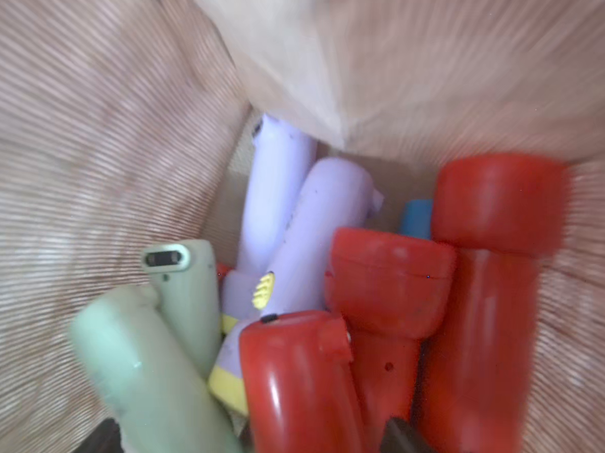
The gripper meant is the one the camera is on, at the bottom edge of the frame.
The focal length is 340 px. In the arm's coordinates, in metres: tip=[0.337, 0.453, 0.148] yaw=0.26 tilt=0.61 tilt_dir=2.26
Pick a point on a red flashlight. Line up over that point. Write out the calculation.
Red flashlight: pixel (302, 414)
Going straight down, the gripper lands at: (264, 423)
Error right in the image ≈ 0.011 m
Error up in the image ≈ 0.003 m
Image right, in the arm's axes = (cos(yaw), sin(yaw)) = (cos(0.26), sin(0.26)) = (0.966, 0.257)
Image up, in the arm's axes = (-sin(yaw), cos(yaw)) = (-0.257, 0.966)
Move = error right × image right + error up × image up = 0.011 × (0.966, 0.257) + 0.003 × (-0.257, 0.966) = (0.010, 0.006) m
Target = tip + move = (0.337, 0.453) + (0.010, 0.006) = (0.347, 0.459) m
Length of the move = √(0.010² + 0.006²) = 0.012 m
Lined up before the move (within 0.02 m)? 0.012 < 0.02, so yes
